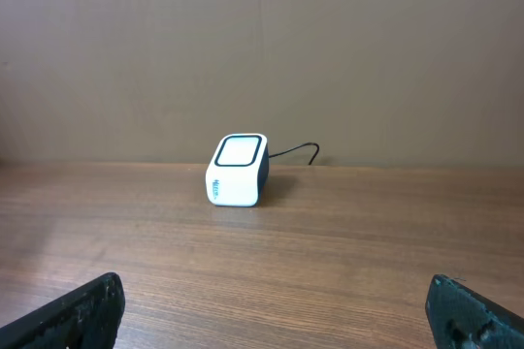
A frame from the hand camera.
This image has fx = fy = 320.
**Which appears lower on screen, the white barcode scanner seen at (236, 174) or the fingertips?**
the fingertips

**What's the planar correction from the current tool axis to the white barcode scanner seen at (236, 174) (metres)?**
0.065 meters left; 0.140 meters down

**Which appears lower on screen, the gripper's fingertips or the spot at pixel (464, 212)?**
the gripper's fingertips

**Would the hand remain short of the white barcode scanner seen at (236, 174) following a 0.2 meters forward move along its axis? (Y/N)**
Y

